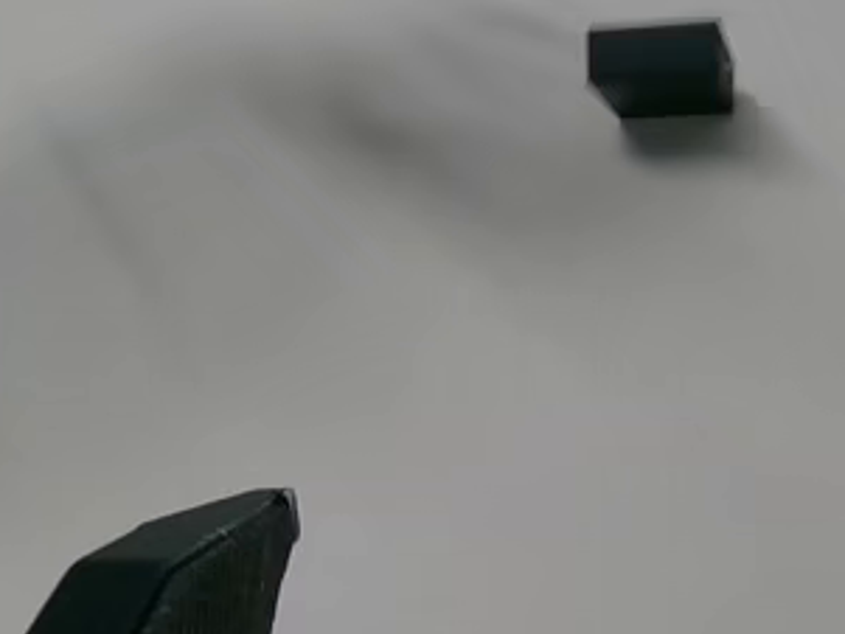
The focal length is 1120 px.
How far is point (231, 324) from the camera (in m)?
0.36
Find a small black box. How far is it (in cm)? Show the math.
Pixel: (647, 68)
Opposite edges: (592, 74), (732, 66)
Span in the image = sqrt((732 - 592)^2 + (74 - 66)^2) = 140 px
Actual span ≈ 4.6 cm
Distance = focal length * actual span / span in the image = 1120 * 4.6 / 140 = 36.8 cm
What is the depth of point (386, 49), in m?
0.45
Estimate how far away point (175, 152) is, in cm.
43.0
